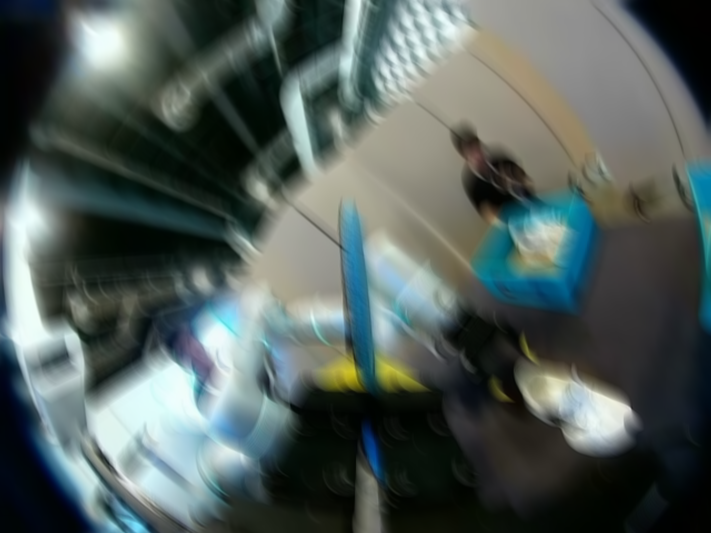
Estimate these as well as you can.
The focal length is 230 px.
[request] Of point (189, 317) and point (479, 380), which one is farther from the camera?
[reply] Point (189, 317)
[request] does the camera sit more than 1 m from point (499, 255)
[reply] No
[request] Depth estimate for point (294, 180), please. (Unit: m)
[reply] About 5.77 m
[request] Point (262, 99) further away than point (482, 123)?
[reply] Yes
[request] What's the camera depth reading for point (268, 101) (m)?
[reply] About 3.53 m
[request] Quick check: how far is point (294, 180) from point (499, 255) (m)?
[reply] About 6.11 m
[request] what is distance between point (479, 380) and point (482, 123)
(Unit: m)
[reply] About 2.04 m
